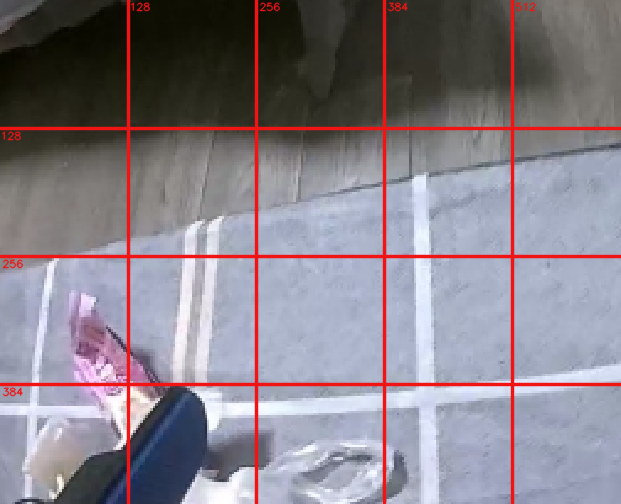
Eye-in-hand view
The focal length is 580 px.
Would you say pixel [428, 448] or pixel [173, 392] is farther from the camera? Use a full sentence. Out of pixel [428, 448] and pixel [173, 392], the one further from the camera is pixel [428, 448].
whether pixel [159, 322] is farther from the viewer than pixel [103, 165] No.
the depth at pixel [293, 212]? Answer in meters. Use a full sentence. Pixel [293, 212] lies at roughly 0.312 m from the camera.
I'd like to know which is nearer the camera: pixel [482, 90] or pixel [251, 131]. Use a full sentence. In the depth comparison of pixel [482, 90] and pixel [251, 131], the closer one is pixel [482, 90].
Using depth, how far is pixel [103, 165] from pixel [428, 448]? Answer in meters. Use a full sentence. A straight line from pixel [103, 165] to pixel [428, 448] would be 0.641 m long.
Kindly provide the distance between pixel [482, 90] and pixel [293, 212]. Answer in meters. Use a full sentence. Going straight from pixel [482, 90] to pixel [293, 212] covers 0.357 m.
